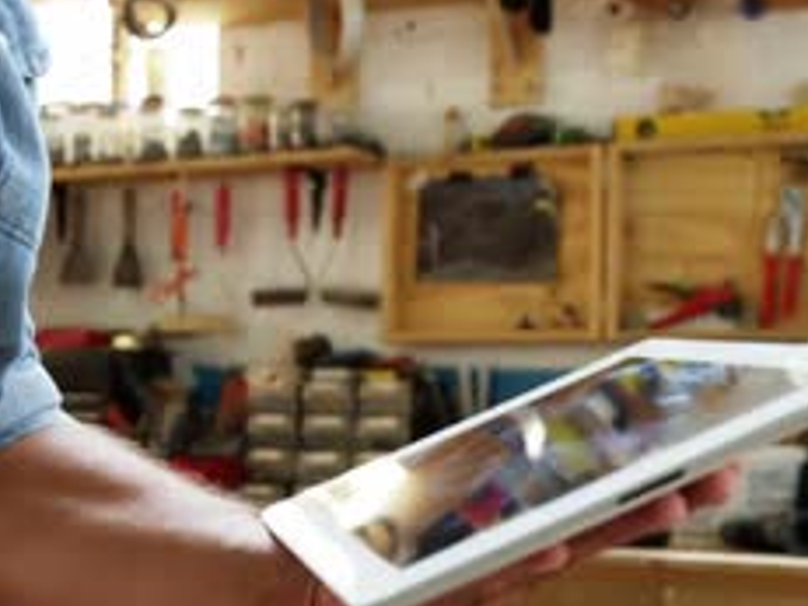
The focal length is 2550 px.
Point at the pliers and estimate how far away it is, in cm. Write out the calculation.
Position in the image: (781, 260)
Edges: (771, 327), (792, 190)
Size in the image = sqrt((792 - 771)^2 + (327 - 190)^2) = 139 px
True size: about 23.4 cm
Distance from the camera = focal length * true size / size in the image = 2550 * 23.4 / 139 = 429.3 cm
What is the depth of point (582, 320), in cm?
450.5
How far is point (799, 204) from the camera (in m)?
4.308
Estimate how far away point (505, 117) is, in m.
4.644
